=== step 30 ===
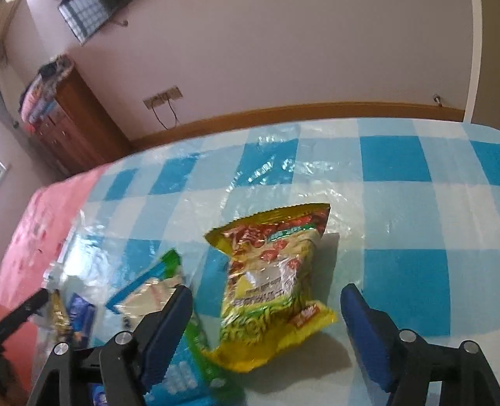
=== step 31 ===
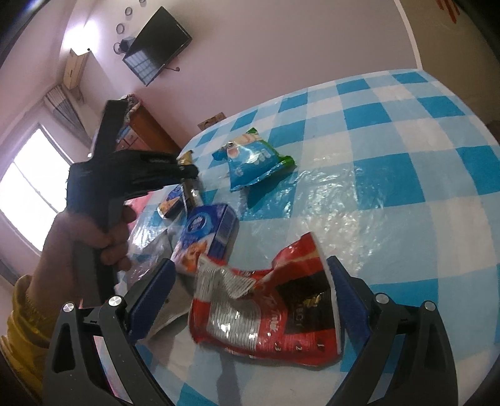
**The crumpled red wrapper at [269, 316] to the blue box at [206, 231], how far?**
~3.9 inches

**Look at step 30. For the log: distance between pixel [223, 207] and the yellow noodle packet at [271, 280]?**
~4.1 inches

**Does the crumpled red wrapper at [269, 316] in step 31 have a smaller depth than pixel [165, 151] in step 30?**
yep

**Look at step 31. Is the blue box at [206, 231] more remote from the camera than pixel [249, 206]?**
nope

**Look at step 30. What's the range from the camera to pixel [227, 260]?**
~6.7 inches

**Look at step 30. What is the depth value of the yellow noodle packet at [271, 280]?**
~4.4 inches

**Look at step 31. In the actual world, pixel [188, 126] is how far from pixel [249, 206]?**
~74.9 inches

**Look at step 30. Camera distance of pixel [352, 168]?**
~6.9 inches

